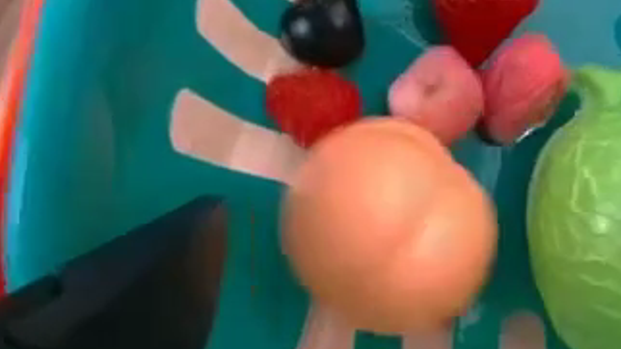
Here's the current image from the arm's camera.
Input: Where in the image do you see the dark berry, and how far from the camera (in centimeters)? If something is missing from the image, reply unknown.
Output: (323, 26), 17.0 centimeters
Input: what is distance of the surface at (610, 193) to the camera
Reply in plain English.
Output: Maybe 13.0 centimeters.
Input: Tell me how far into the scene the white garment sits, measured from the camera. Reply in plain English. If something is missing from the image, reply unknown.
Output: unknown
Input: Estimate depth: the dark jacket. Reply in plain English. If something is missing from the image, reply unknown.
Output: unknown
